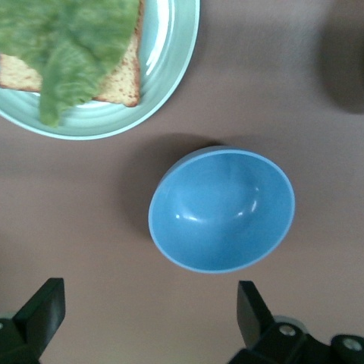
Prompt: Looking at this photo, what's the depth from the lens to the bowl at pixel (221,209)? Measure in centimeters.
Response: 31.5 centimeters.

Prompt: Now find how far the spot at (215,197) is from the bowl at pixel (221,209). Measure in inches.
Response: 0.7 inches.

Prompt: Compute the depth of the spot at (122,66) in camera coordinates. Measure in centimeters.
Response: 23.3 centimeters.

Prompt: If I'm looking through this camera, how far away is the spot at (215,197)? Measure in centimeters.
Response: 30.8 centimeters.

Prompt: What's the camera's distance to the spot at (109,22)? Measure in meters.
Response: 0.211 meters.

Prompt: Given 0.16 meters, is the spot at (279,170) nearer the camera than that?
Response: No.

